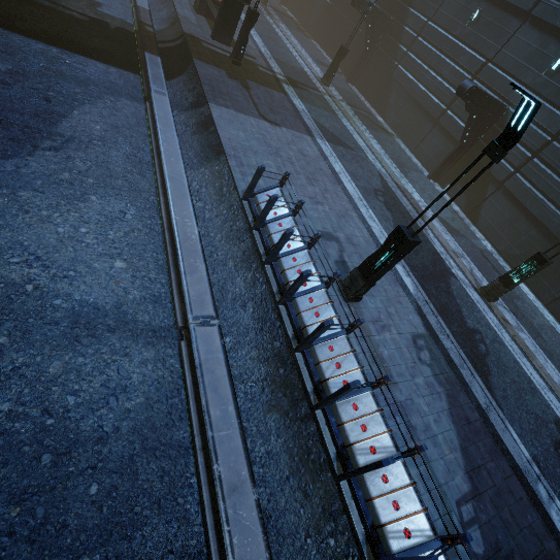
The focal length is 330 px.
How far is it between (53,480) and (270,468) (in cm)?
355

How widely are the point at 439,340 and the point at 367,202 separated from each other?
6.30 meters

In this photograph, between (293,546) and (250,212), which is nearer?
(293,546)

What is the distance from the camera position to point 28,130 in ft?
28.9

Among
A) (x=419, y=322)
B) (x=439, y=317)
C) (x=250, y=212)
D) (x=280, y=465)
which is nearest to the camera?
(x=280, y=465)

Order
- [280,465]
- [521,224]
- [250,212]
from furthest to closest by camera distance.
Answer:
[521,224] → [250,212] → [280,465]

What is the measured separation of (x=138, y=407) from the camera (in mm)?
6141

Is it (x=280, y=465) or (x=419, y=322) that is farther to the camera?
(x=419, y=322)

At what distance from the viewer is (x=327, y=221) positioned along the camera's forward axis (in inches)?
441

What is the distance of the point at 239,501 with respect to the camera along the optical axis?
5.39 m

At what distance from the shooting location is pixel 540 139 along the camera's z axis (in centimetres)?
1574

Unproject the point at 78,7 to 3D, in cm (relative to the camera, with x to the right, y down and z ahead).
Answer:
(-941, -1275, 1461)

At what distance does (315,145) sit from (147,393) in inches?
492

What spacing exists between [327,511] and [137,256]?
666 cm

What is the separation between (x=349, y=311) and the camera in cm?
887

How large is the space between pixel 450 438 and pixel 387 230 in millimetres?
7549

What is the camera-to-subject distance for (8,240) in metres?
6.78

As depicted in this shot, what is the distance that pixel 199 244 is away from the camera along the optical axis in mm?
8260

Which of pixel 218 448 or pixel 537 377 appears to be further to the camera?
pixel 537 377

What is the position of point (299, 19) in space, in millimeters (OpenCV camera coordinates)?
(2055, -27431, 33320)

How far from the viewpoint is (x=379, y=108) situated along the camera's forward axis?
24.3 m

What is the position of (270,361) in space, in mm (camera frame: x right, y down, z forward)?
(-210, 1783, 7406)

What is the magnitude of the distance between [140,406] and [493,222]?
61.8 ft
